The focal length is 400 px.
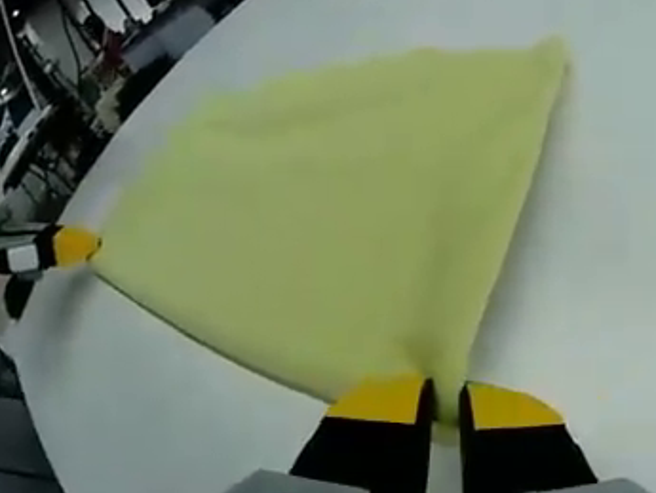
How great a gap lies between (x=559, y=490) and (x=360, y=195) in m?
0.16

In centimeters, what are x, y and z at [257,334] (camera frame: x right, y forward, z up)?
(-3.3, 18.0, -4.0)

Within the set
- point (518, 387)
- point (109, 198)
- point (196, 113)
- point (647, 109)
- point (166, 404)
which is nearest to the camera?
point (518, 387)

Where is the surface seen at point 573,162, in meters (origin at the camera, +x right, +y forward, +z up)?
(0.105, 0.147, 0.035)

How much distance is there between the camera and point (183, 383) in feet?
0.66

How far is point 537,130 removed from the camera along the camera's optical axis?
15.6 centimetres

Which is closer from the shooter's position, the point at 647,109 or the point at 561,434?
the point at 561,434

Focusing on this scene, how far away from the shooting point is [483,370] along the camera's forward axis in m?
0.12

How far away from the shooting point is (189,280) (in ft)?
0.76

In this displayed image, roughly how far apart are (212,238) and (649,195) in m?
0.23

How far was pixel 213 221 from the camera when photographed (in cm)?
24.9

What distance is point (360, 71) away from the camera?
271 millimetres

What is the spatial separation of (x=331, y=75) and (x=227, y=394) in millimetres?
234

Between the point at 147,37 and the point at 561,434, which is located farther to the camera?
the point at 147,37

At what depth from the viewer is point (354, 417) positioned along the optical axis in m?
0.09

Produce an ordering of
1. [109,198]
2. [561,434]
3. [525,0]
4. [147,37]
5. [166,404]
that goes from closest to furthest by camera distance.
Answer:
[561,434] → [166,404] → [525,0] → [109,198] → [147,37]

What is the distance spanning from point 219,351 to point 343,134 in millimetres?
138

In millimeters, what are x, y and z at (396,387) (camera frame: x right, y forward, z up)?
(17, 106, -39)

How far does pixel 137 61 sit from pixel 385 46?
8.881ft

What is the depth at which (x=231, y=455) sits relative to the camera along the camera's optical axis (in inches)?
6.37

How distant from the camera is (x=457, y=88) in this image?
0.651 feet

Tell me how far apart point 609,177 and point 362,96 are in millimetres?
161

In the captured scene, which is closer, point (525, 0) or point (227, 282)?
point (227, 282)
